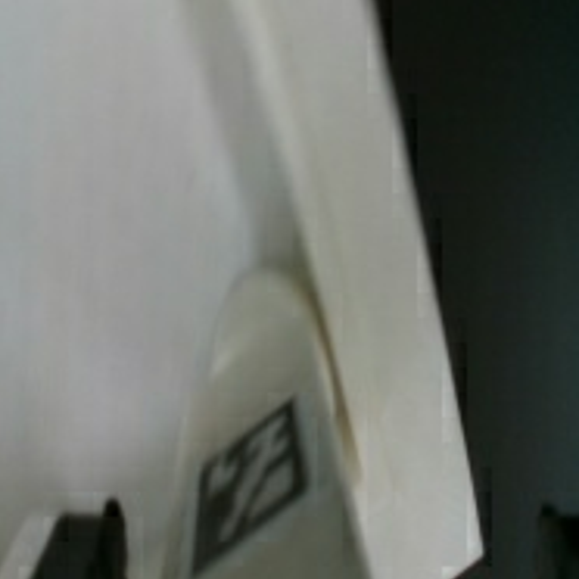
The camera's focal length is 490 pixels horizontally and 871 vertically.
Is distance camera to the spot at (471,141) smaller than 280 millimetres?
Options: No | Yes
Yes
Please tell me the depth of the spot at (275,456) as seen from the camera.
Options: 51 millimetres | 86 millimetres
86 millimetres
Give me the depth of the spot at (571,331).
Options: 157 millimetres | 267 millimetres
157 millimetres
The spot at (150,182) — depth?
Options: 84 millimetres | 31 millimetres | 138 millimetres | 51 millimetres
138 millimetres
